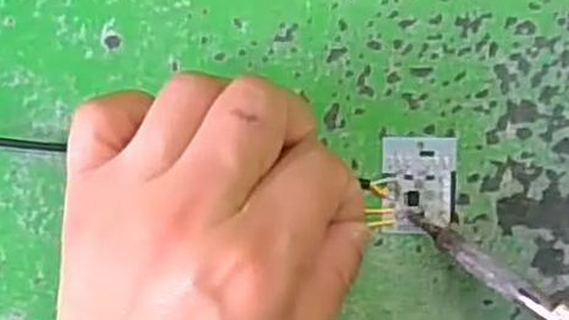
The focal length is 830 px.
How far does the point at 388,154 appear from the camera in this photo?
0.911 ft

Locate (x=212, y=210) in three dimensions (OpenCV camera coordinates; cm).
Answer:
(-1.9, 1.3, 22.2)

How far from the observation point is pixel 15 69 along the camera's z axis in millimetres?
273

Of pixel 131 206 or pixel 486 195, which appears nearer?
pixel 131 206

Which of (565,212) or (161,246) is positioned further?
(565,212)

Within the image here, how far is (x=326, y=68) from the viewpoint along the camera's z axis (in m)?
0.277

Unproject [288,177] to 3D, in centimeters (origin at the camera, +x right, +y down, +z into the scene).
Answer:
(0.1, 0.5, 23.2)

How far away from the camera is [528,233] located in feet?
0.923

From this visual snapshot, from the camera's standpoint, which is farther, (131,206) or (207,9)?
(207,9)

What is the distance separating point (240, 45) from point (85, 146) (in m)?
0.064

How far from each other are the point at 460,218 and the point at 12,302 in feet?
0.496

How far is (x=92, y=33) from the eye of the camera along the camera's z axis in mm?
274

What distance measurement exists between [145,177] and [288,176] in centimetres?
3.9

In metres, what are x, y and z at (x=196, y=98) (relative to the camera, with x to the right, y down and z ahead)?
(-0.025, -0.017, 0.234)

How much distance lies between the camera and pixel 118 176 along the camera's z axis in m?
0.236

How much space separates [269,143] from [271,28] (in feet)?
0.191

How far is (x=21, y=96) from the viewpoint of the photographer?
273mm

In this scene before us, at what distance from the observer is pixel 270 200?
226 millimetres

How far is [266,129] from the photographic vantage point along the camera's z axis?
23.1 cm

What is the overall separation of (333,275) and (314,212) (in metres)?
0.033

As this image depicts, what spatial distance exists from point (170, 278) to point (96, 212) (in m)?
0.033
